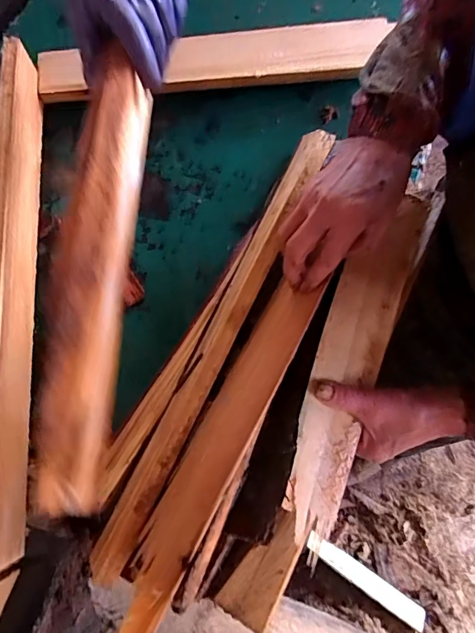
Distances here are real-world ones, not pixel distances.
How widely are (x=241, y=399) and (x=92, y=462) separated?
16.6 cm

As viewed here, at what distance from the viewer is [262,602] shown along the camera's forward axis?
39.7 centimetres

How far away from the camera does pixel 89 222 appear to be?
0.299 meters

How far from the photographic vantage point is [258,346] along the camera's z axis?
432mm

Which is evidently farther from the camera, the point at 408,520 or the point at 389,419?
the point at 408,520

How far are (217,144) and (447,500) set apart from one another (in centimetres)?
109.8

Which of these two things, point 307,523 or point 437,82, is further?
point 307,523

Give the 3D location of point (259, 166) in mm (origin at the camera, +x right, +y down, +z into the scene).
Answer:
(30, -203, 596)

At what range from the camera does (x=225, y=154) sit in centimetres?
60.5

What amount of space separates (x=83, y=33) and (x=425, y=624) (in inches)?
52.09

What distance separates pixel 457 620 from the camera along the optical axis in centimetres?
107.3

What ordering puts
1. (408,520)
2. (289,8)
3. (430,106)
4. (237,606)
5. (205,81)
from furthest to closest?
1. (408,520)
2. (289,8)
3. (205,81)
4. (237,606)
5. (430,106)

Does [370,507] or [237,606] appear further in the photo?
[370,507]

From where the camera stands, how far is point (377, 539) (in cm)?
115.1

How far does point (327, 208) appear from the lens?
1.225 feet

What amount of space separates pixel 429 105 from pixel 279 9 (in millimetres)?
439

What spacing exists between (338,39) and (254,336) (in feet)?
1.474

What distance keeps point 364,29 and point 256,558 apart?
26.63 inches

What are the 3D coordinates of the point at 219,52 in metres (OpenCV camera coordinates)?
(-0.024, -0.364, 0.605)

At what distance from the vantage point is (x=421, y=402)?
16.21 inches

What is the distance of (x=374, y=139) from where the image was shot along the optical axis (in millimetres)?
374

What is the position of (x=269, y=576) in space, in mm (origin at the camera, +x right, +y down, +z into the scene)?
(29, 240, 405)

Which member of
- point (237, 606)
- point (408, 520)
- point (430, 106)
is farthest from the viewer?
point (408, 520)
